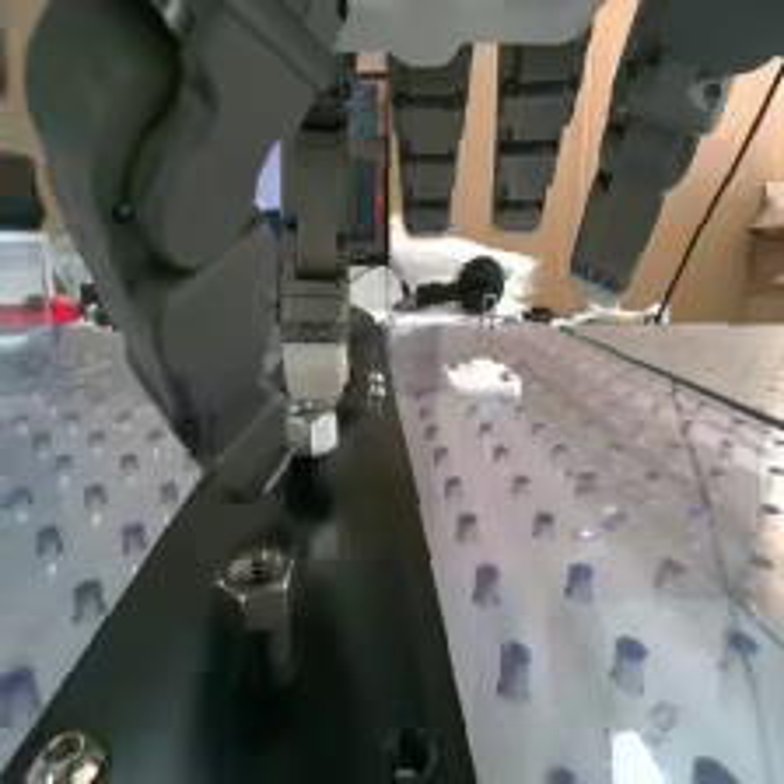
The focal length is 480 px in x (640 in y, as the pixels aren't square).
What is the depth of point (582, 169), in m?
2.566
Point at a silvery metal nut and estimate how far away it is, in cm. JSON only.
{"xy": [68, 757], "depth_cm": 6.9}
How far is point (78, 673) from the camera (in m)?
0.085
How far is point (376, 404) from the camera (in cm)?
22.2
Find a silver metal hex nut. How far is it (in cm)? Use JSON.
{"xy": [260, 582], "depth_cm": 8.3}
